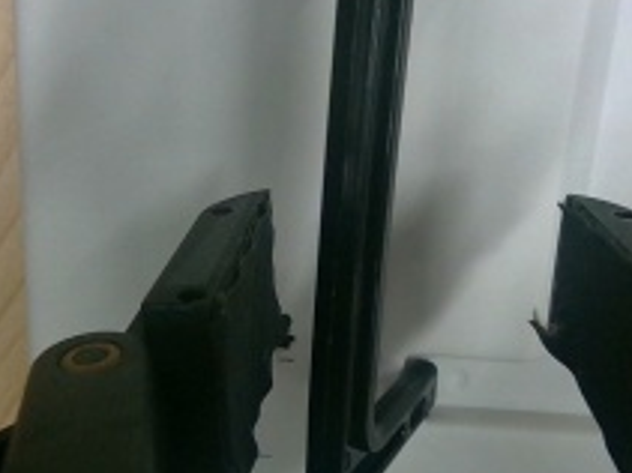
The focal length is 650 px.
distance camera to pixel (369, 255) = 8.1 cm
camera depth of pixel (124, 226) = 14.1 cm
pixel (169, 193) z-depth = 13.9 cm
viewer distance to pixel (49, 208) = 14.6 cm
